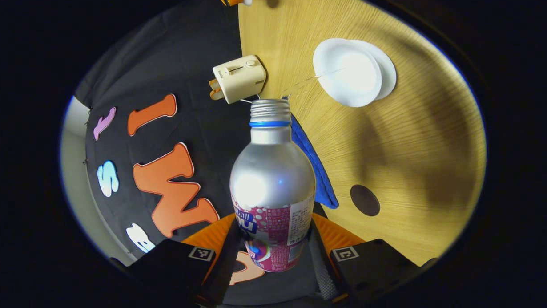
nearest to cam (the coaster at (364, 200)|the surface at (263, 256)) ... surface at (263, 256)
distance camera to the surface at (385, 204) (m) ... 0.17
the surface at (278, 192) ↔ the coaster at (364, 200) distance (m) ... 0.24
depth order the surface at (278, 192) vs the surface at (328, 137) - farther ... surface at (328, 137)
